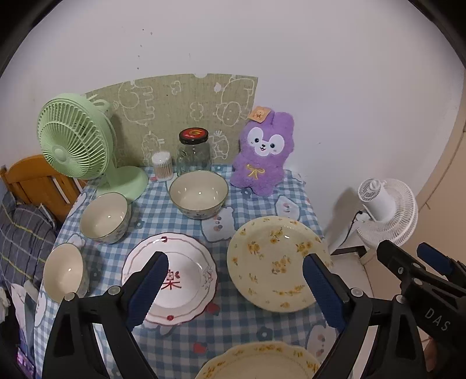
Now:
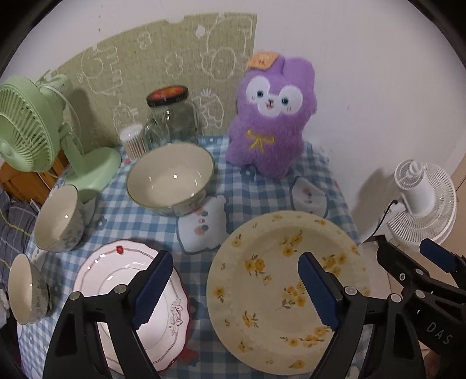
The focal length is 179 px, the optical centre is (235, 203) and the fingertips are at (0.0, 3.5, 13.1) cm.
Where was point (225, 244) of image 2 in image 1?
[236, 234]
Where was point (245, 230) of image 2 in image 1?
[247, 226]
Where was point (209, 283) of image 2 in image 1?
[228, 255]
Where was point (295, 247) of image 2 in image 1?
[278, 238]
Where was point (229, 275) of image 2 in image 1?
[239, 251]
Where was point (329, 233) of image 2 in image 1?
[300, 230]
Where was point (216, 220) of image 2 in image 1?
[227, 222]
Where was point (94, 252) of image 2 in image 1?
[141, 242]
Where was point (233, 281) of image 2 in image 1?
[242, 255]
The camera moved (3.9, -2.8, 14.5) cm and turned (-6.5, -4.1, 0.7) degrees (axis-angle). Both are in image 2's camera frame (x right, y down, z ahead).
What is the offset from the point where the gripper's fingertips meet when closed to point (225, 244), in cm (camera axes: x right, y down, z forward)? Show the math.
Same point in image 1: (236, 234)
Lens distortion: small
Corrected for the turn = (236, 234) rotated by (6.5, 4.1, -0.7) degrees = (249, 213)
Shift in y = 213 - 244 = -31 px
Pixels from centre = 213 - 203 = 10 px
Depth = (focal length * move down - pixels from centre * move ahead) / shift = (179 * (-2.8) - 10 * 14.5) / (-31) = (-501.2 - 145) / (-31) = -646.2 / (-31) = 20.8 cm
Right of the camera = (x - centre x) * depth / focal length = (225 - 235) * 20.8 / 179 = -1.2 cm
Down from the camera = (y - centre y) * depth / focal length = (244 - 203) * 20.8 / 179 = 4.8 cm
Offset = (right, down, depth) - fingertips = (-1.2, 4.8, 20.8) - (0.0, 3.5, 13.1) = (-1.2, 1.3, 7.7) cm
Is that point where the fingertips would close? no
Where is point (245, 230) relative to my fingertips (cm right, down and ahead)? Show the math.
Same point in image 1: (247, 226)
Lens distortion: small
Corrected for the turn = (247, 226) rotated by (6.5, 4.1, -0.7) degrees = (260, 205)
Shift in y = 205 - 230 = -25 px
Pixels from centre = 205 - 203 = 2 px
Depth = (focal length * move down - pixels from centre * move ahead) / shift = (179 * (-2.8) - 2 * 14.5) / (-25) = (-501.2 - 29) / (-25) = -530.2 / (-25) = 21.2 cm
Right of the camera = (x - centre x) * depth / focal length = (245 - 235) * 21.2 / 179 = 1.2 cm
Down from the camera = (y - centre y) * depth / focal length = (230 - 203) * 21.2 / 179 = 3.2 cm
Offset = (right, down, depth) - fingertips = (1.2, 3.2, 21.2) - (0.0, 3.5, 13.1) = (1.2, -0.3, 8.1) cm
Is that point where the fingertips would close? no
